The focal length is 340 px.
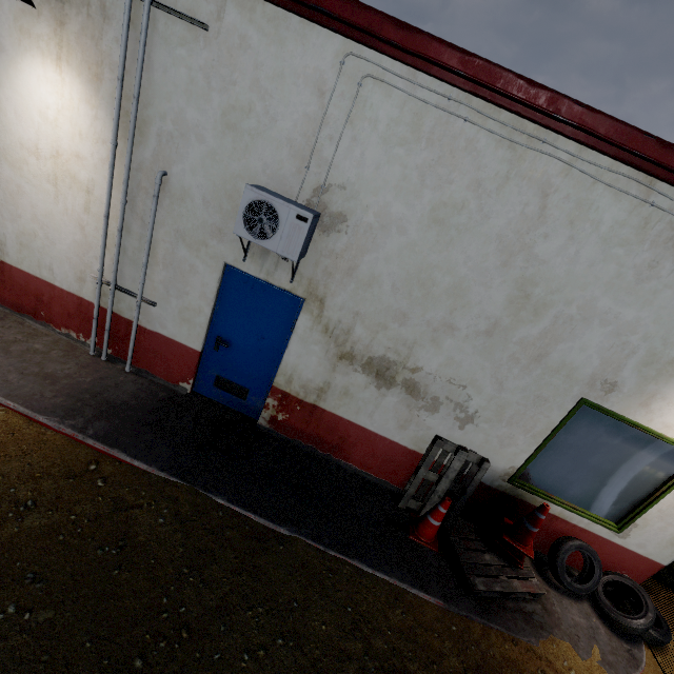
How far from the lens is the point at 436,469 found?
15.7 ft

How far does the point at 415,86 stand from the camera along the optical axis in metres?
3.29

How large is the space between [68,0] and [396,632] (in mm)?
7416

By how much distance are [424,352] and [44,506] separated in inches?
170

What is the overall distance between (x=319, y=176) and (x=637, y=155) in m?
3.04

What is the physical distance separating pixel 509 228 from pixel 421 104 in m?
1.53

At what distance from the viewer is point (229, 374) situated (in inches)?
198

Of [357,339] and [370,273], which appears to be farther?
[357,339]

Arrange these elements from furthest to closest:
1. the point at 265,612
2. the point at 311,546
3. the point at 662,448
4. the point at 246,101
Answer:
the point at 662,448
the point at 311,546
the point at 246,101
the point at 265,612

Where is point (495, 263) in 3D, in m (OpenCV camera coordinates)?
(1.76, -0.81, 3.75)

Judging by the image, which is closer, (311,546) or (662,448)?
(311,546)

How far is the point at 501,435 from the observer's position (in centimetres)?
453

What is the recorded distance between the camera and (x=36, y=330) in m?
5.07

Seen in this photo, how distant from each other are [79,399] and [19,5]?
14.5 feet

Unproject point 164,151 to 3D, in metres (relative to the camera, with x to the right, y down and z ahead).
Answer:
(-2.00, -2.16, 3.92)

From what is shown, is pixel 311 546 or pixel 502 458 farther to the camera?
pixel 502 458

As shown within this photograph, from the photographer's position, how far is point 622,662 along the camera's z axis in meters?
4.16

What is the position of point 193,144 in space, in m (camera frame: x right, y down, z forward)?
(-1.64, -2.19, 3.84)

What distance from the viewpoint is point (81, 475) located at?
3.64m

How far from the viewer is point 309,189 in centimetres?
380

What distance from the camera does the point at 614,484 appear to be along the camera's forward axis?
457 centimetres

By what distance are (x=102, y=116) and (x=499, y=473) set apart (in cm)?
677

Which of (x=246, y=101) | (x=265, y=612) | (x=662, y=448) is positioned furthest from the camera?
(x=662, y=448)
